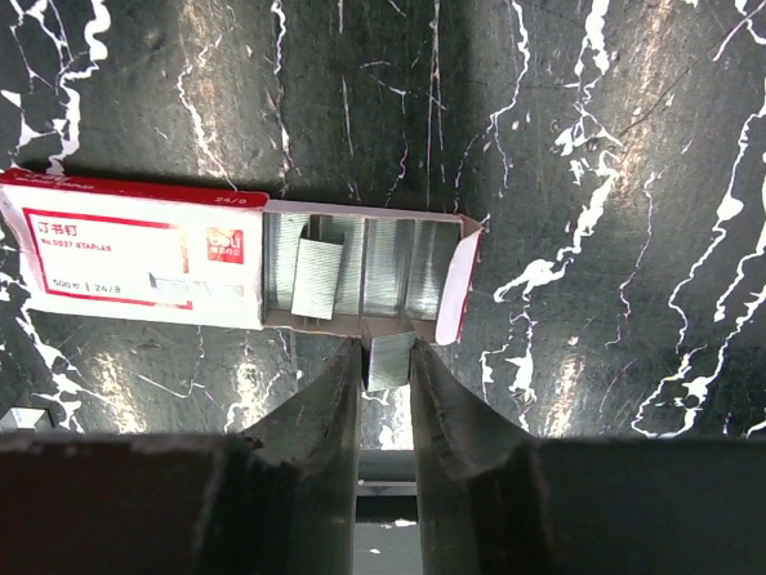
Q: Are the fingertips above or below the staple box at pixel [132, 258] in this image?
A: below
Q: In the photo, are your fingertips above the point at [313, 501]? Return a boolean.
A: true
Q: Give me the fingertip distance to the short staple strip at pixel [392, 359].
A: approximately 0.7 centimetres
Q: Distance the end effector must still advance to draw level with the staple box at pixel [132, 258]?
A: approximately 1.4 centimetres
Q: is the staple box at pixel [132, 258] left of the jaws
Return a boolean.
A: true
